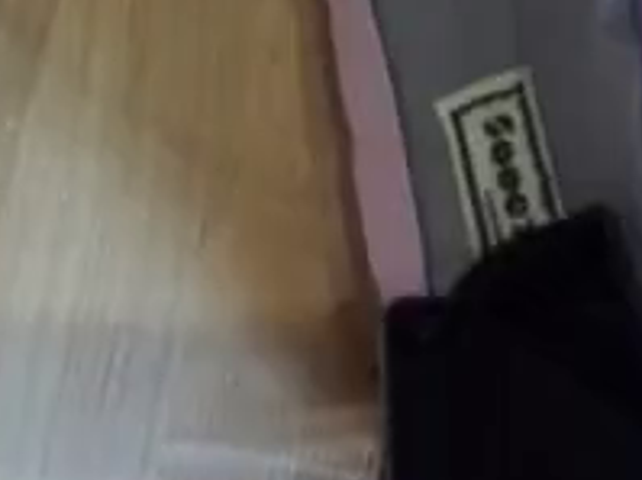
how about the small label at (501, 165), is it farther than 9 cm from the camera
True or false?
Answer: True
How far is the small label at (501, 165) away from the point at (8, 159)?
Answer: 12.0 cm
What's the distance from my viewpoint to the point at (491, 4)?
Answer: 20.2 cm
Please tell me whether the point at (598, 352) or the point at (195, 17) is farther from the camera.
Answer: The point at (195, 17)
Distance, the point at (411, 143) to the point at (598, 352)?
Answer: 6.5 cm
Can you estimate how far the point at (195, 17) is from the point at (79, 430)?
Answer: 9.8 cm
From this vantage point, how far off is the point at (411, 143)?
Answer: 21.2 cm
Give me the depth of the point at (79, 430).
Answer: 25.7 cm
